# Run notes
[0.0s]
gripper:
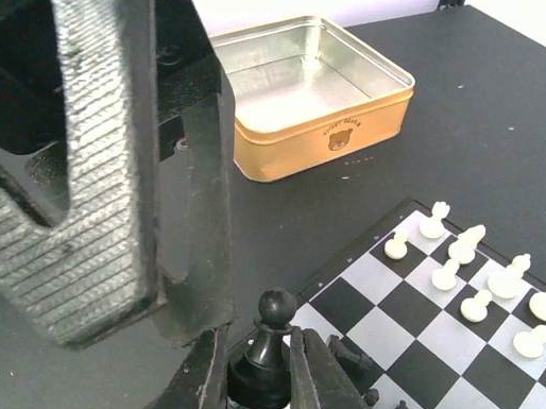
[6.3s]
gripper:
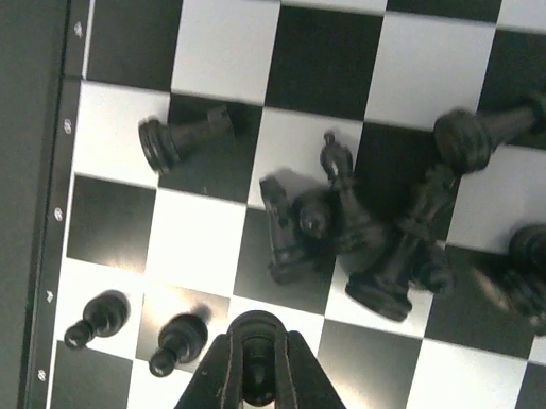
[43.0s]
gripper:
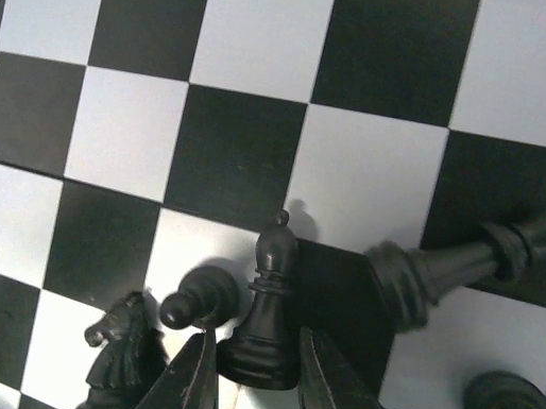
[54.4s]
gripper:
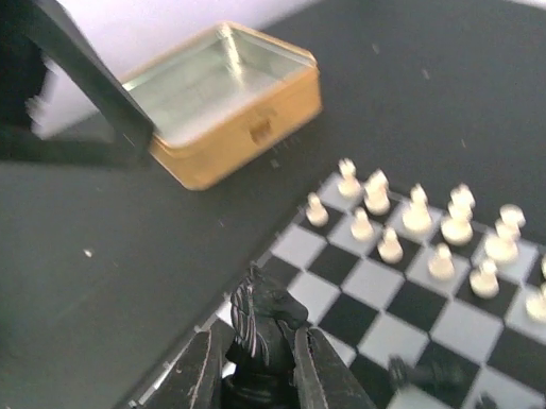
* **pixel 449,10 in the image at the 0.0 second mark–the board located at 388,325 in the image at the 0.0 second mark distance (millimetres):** 592
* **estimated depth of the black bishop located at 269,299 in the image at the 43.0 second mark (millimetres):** 91
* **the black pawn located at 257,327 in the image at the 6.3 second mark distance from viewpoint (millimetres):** 95
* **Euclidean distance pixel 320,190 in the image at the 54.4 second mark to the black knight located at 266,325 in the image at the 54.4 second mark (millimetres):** 278
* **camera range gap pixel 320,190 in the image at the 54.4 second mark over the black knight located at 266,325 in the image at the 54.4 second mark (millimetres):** 273
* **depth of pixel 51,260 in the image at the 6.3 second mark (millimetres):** 147
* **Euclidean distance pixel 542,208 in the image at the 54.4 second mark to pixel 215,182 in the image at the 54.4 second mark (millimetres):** 279
